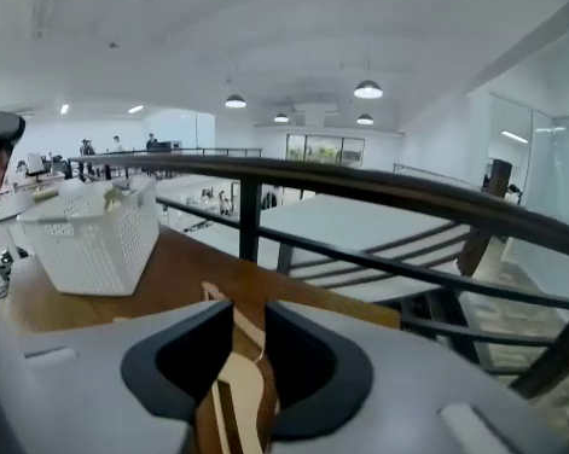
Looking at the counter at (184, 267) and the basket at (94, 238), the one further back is the counter.
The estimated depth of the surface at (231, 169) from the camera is 0.519 m.
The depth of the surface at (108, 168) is 1.012 m.
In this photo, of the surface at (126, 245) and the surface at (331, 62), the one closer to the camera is the surface at (126, 245).
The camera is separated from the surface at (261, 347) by 0.289 m.
